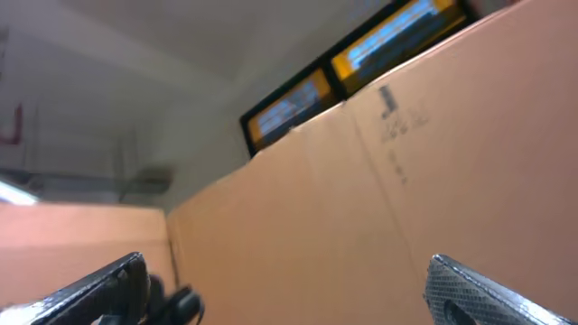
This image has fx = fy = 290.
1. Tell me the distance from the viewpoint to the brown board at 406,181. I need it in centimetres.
61.6
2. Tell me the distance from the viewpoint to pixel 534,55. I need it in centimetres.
50.6
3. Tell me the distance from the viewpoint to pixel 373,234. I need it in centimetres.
64.8
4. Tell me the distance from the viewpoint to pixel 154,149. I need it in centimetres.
273.9
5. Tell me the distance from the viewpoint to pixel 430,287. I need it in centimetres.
9.3
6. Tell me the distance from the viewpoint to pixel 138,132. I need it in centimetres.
248.6
